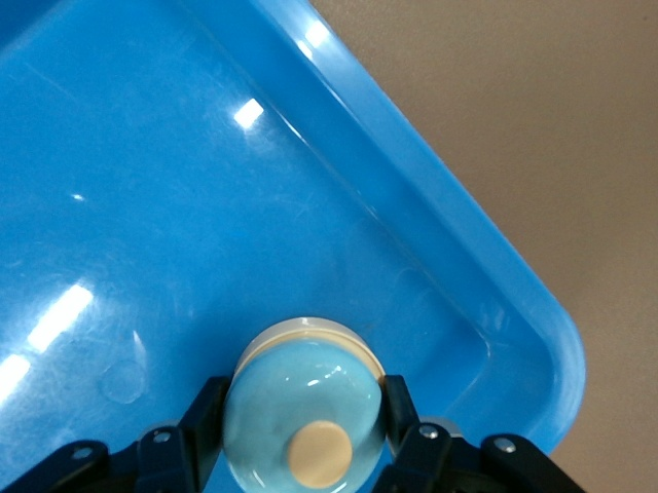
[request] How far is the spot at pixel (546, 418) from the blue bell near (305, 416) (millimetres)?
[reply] 95 mm.
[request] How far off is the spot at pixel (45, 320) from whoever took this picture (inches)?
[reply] 5.6 in.
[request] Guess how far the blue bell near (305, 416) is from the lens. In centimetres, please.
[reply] 13.0 cm.
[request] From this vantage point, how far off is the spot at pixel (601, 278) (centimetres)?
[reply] 19.0 cm.
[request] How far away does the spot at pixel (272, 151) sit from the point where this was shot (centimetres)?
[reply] 15.3 cm.
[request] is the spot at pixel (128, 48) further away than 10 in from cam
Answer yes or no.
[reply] No.
